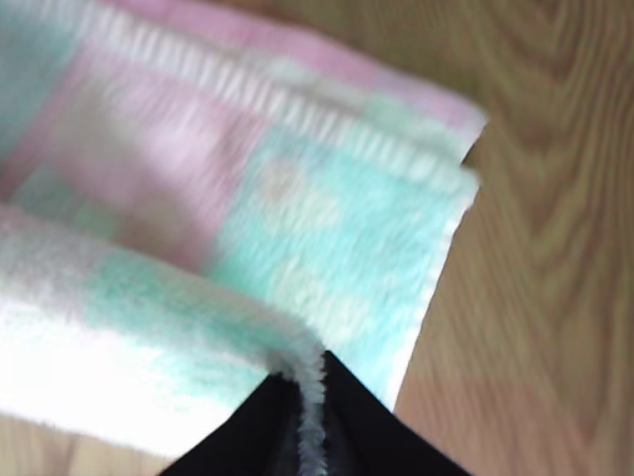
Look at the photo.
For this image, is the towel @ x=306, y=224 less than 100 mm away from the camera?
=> nope
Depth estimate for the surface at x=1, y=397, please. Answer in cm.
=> 18.2
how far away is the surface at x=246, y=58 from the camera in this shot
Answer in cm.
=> 20.8
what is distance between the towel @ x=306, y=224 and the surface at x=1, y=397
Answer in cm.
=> 11.6
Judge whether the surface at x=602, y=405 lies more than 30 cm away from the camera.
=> nope
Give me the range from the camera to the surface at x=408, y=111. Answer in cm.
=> 21.0
